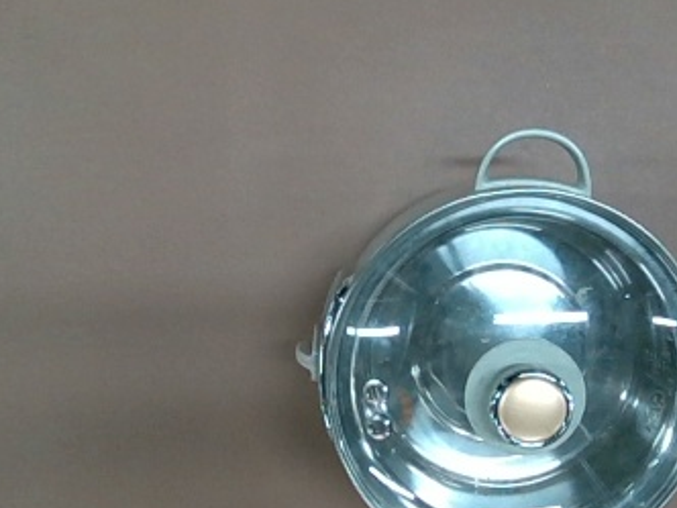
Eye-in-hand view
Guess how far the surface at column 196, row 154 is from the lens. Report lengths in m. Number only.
0.612
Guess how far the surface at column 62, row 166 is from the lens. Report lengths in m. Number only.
0.622
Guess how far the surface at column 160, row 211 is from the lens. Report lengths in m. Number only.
0.618
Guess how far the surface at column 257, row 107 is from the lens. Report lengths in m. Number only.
0.605
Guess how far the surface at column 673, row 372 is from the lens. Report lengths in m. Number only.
0.499
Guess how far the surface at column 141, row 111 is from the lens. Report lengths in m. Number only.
0.613
